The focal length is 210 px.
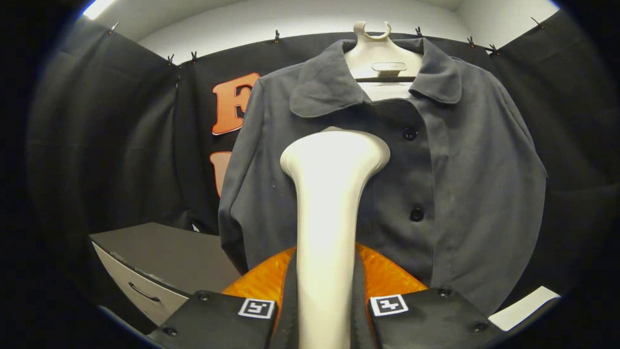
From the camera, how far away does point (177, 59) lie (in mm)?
1114

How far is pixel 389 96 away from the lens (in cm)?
22.3

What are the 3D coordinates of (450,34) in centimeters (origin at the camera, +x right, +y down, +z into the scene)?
(97.5, -112.2, 85.6)

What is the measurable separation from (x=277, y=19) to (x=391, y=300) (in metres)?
1.61

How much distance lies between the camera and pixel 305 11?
994 millimetres

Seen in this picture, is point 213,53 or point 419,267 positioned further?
point 213,53

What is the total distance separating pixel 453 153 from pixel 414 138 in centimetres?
5.9

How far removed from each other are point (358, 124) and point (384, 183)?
7.9 centimetres

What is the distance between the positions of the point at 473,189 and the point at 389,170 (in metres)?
0.11

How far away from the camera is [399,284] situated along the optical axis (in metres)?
0.08

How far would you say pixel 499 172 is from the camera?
0.598 ft

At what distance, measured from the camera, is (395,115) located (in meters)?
0.19

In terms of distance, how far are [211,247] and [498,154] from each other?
2.056 feet

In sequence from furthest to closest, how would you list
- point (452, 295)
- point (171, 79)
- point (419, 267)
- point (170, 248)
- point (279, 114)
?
point (171, 79) → point (170, 248) → point (279, 114) → point (419, 267) → point (452, 295)

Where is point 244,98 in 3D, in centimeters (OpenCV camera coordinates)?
(-34.3, -43.8, 96.0)

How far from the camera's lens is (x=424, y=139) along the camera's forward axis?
19.0 cm

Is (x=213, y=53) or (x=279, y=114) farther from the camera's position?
(x=213, y=53)

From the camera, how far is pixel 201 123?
101.7cm

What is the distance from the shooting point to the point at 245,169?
0.707ft

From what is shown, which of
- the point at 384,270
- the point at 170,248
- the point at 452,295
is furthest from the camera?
the point at 170,248

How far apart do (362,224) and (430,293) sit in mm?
148

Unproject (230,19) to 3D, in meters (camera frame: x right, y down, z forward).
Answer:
(-0.669, -1.370, 1.074)

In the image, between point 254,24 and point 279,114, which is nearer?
point 279,114
